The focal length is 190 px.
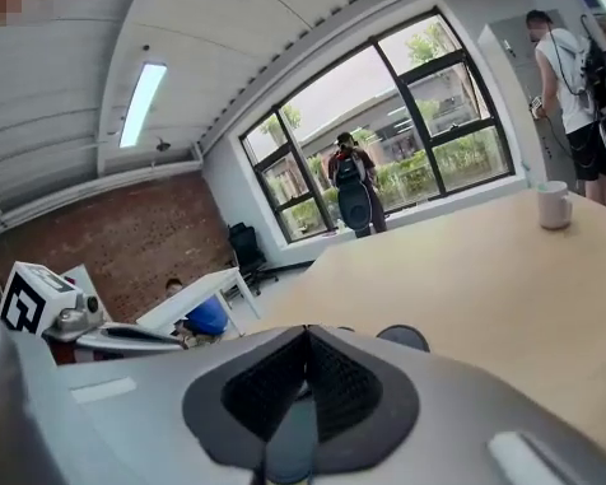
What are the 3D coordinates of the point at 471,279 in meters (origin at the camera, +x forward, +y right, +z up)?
(0.296, 0.325, -0.076)

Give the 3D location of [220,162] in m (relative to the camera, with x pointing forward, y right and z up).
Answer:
(3.013, -1.425, 1.366)

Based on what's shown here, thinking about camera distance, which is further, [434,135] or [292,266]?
[292,266]

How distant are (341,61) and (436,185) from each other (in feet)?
6.237

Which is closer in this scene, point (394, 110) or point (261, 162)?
point (394, 110)

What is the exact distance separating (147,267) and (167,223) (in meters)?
0.763

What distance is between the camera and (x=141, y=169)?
2.212 metres

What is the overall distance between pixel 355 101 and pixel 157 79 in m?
2.091

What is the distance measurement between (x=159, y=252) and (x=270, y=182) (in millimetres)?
2069

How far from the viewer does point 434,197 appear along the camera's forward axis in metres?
1.957

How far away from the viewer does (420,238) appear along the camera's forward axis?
21.87 inches

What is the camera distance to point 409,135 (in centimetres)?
182.7

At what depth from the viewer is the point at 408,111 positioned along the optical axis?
167.0cm

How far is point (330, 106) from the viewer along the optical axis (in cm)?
212.2

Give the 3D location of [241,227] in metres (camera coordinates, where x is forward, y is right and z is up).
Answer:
(3.083, -1.019, 0.246)

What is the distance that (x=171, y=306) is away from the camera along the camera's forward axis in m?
1.245

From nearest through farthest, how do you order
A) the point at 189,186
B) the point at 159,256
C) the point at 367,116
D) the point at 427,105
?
the point at 427,105
the point at 367,116
the point at 159,256
the point at 189,186

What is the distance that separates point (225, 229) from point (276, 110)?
2.294 meters

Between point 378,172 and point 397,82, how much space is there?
1090 mm

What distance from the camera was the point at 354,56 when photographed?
1670 millimetres

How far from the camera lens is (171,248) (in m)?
2.696

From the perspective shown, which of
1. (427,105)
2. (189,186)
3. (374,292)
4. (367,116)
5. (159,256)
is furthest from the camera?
(189,186)

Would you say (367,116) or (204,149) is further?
(204,149)
